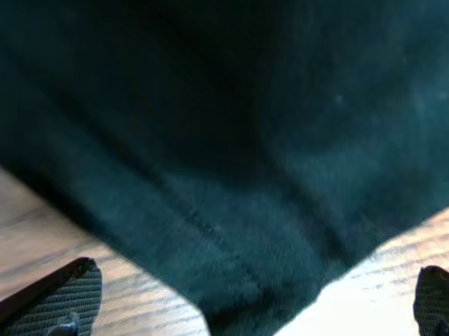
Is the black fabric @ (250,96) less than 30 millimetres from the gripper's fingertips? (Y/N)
N.
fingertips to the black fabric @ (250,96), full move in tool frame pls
Left 2 millimetres, up 44 millimetres and forward 14 millimetres.
